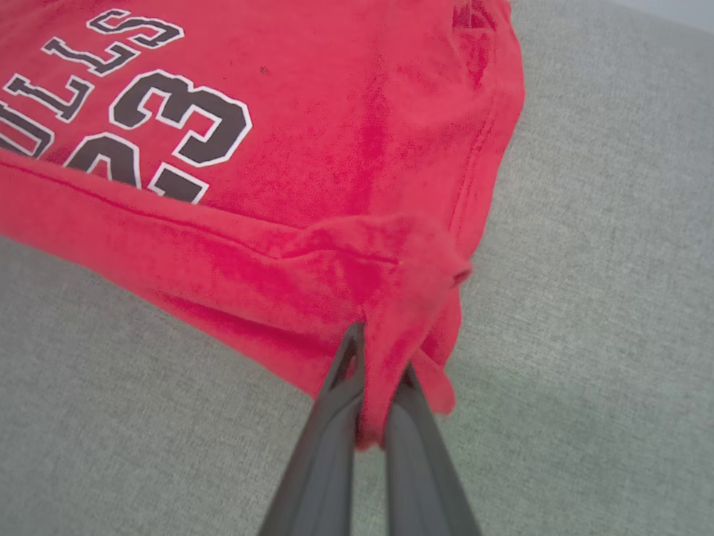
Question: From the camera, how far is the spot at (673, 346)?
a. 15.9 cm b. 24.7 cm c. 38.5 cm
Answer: a

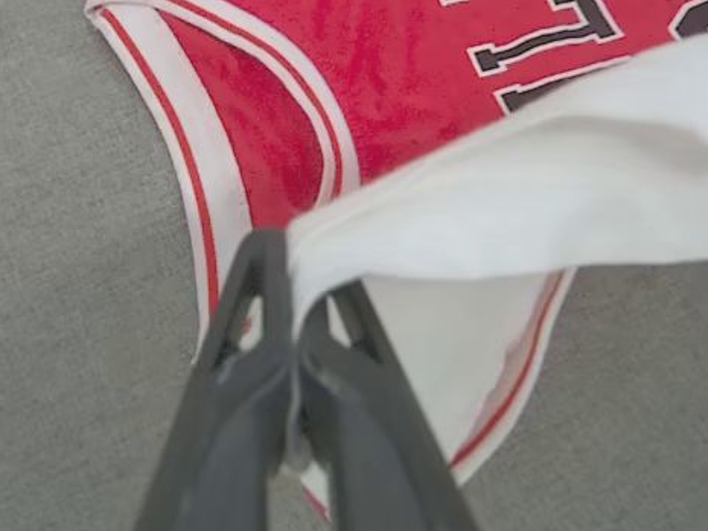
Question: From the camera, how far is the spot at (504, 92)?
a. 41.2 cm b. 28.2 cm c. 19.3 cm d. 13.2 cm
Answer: b

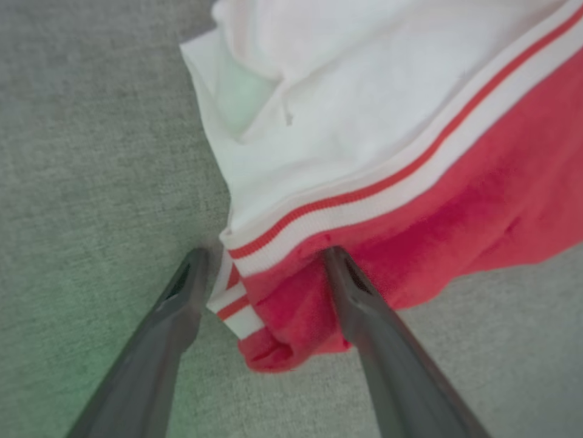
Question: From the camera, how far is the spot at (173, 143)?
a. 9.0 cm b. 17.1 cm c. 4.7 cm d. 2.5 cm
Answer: a

